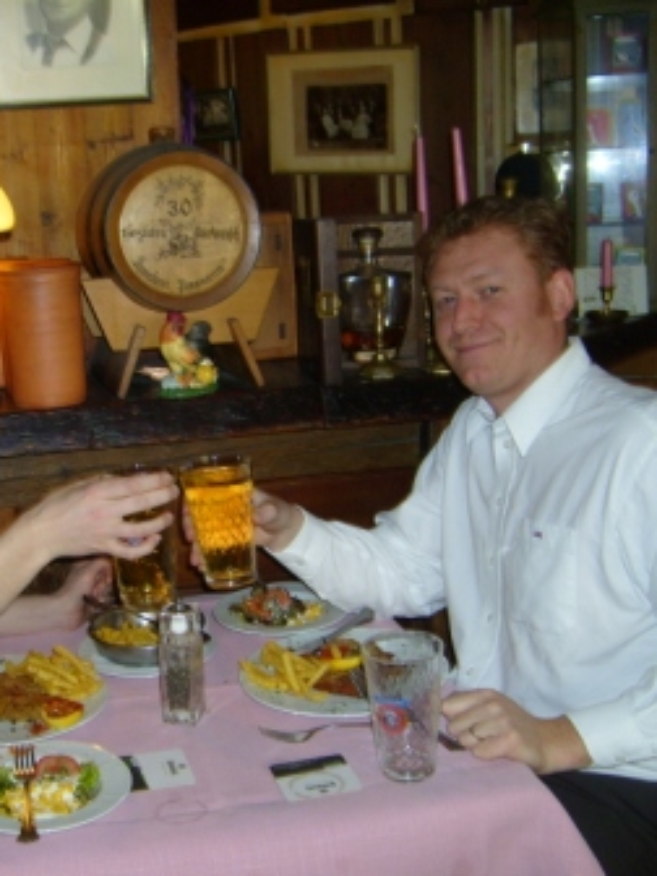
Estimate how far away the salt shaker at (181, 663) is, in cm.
146.0
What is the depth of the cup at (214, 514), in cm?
140.0
